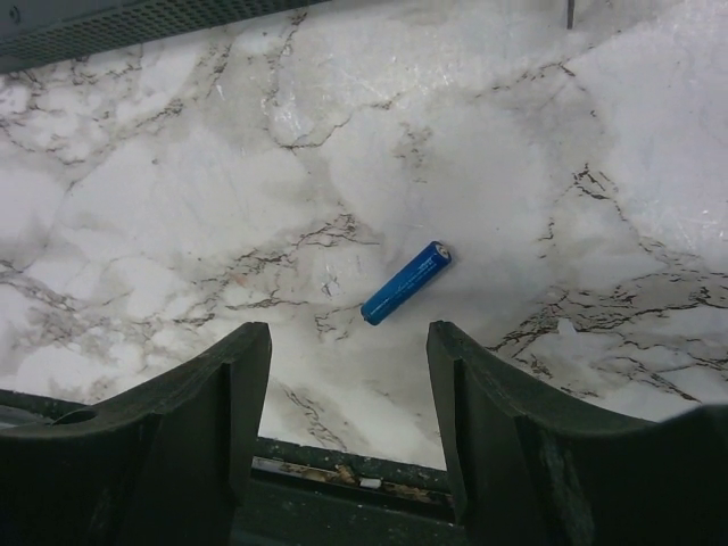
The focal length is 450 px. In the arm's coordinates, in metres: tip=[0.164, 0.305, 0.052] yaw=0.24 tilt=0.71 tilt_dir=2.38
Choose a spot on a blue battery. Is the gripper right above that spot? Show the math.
Blue battery: at (406, 283)
Where the gripper would land: (384, 304)
Error right in the image ≈ 0.010 m
Error up in the image ≈ 0.010 m
Image right, in the arm's axes = (cos(yaw), sin(yaw)) = (cos(0.24), sin(0.24)) = (0.971, 0.238)
Image up, in the arm's axes = (-sin(yaw), cos(yaw)) = (-0.238, 0.971)
Move = error right * image right + error up * image up = 0.010 * (0.971, 0.238) + 0.010 * (-0.238, 0.971) = (0.007, 0.012) m
New position = tip + move = (0.164, 0.305) + (0.007, 0.012) = (0.171, 0.317) m
Length of the move = sqrt(0.007^2 + 0.012^2) = 0.014 m
Lined up (within 0.02 m)? 0.014 < 0.02, so yes
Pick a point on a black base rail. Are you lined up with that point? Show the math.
Black base rail: at (342, 471)
Where the gripper would land: (384, 304)
Error right in the image ≈ -0.032 m
Error up in the image ≈ -0.105 m
Image right, in the arm's axes = (cos(yaw), sin(yaw)) = (cos(0.24), sin(0.24)) = (0.971, 0.238)
Image up, in the arm's axes = (-sin(yaw), cos(yaw)) = (-0.238, 0.971)
Move = error right * image right + error up * image up = -0.032 * (0.971, 0.238) + (-0.105) * (-0.238, 0.971) = (-0.006, -0.110) m
New position = tip + move = (0.164, 0.305) + (-0.006, -0.110) = (0.158, 0.195) m
Length of the move = sqrt((-0.006)^2 + (-0.110)^2) = 0.110 m
Lined up (within 0.02 m)? 0.110 >= 0.02, so no
